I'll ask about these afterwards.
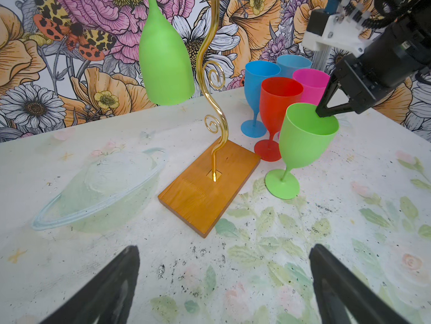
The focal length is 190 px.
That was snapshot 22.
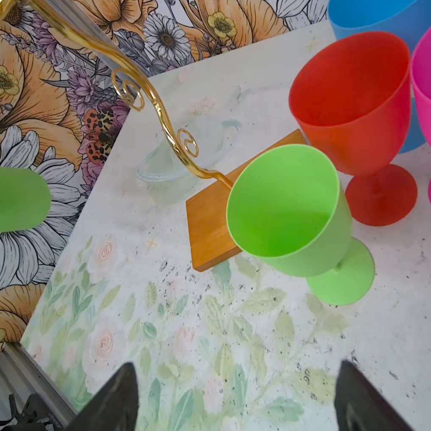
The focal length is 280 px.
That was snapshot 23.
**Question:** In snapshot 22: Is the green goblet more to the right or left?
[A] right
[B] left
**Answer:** [A]

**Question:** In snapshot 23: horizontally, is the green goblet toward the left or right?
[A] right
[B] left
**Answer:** [A]

